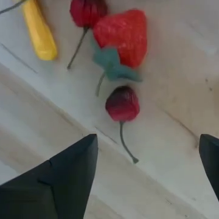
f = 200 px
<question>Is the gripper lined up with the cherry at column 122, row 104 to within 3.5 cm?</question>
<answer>Yes.</answer>
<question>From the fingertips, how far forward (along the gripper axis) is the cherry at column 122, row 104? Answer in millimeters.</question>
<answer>Looks like 18 mm.</answer>
